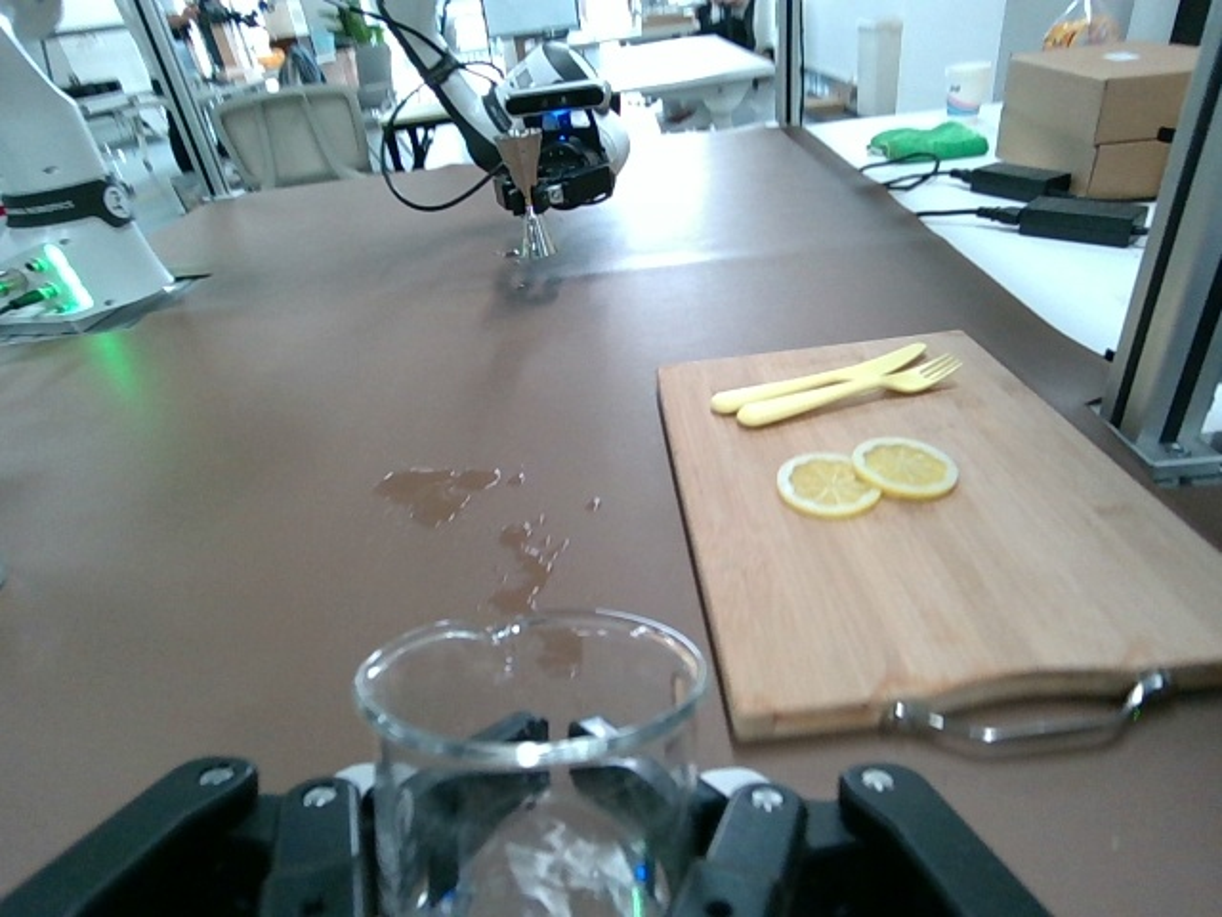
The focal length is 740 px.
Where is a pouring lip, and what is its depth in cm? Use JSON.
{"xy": [506, 755], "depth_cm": 11.0}
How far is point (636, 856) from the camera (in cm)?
11.4
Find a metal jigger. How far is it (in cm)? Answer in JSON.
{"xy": [520, 148], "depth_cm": 72.5}
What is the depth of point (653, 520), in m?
0.44
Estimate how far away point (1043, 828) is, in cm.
26.3
